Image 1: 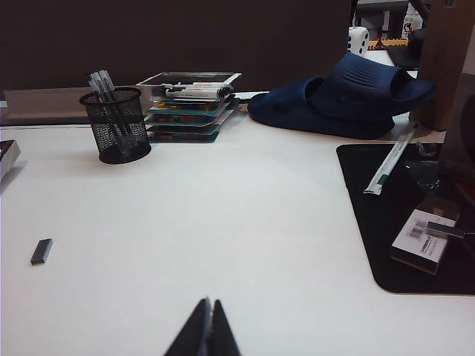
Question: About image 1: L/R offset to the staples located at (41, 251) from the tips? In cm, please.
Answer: 20.3 to the left

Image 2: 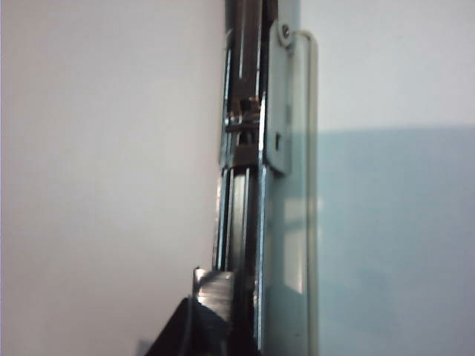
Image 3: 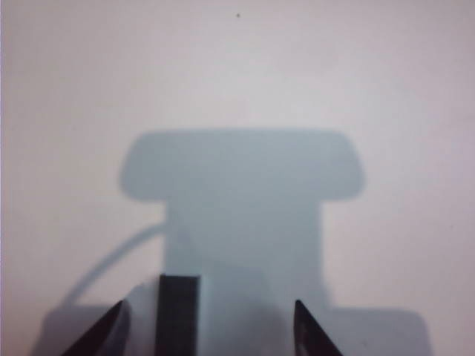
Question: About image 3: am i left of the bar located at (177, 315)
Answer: no

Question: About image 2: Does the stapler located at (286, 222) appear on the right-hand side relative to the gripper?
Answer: yes

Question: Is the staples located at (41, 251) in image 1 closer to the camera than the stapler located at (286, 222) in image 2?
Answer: no

